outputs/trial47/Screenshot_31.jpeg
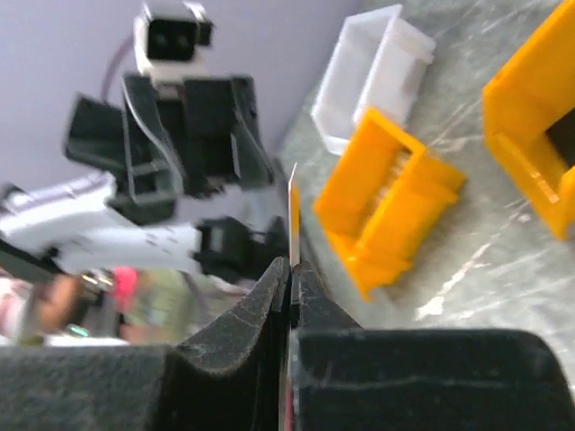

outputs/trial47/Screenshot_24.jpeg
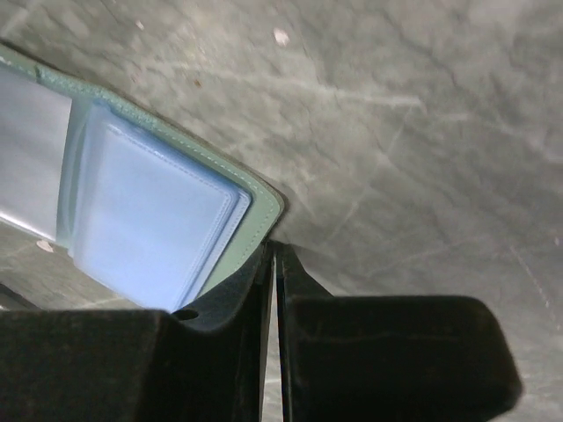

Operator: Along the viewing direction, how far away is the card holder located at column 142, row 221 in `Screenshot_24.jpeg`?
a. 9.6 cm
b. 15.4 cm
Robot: b. 15.4 cm
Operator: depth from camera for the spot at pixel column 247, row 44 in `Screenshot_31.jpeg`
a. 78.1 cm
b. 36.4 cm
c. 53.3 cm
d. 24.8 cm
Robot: a. 78.1 cm
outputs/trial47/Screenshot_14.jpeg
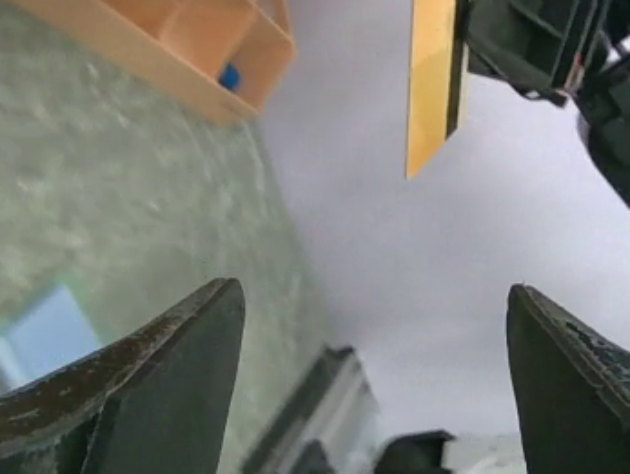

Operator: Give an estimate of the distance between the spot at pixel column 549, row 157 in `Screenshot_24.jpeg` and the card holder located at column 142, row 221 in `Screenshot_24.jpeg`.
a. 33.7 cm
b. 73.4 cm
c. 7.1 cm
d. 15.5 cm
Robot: d. 15.5 cm
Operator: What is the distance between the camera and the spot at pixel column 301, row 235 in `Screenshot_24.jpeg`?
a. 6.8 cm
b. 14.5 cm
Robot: b. 14.5 cm
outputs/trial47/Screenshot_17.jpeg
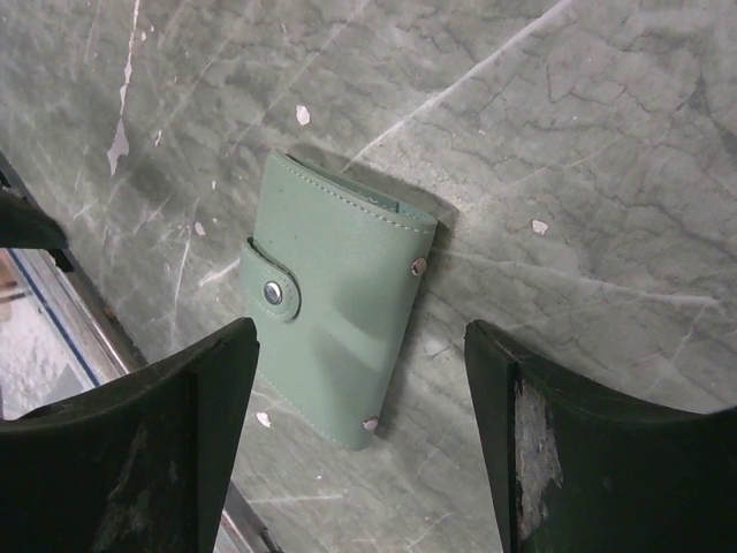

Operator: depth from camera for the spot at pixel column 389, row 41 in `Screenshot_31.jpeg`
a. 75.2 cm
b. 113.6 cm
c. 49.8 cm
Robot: c. 49.8 cm
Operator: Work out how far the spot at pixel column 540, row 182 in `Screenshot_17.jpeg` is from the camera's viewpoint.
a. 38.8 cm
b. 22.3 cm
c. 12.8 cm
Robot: c. 12.8 cm
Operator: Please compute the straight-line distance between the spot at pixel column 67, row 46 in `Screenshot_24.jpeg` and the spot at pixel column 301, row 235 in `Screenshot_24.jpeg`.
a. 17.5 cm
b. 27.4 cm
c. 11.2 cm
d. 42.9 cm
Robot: c. 11.2 cm
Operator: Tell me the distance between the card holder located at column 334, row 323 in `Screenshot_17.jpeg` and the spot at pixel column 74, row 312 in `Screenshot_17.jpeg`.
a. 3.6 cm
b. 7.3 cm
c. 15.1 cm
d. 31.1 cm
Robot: d. 31.1 cm
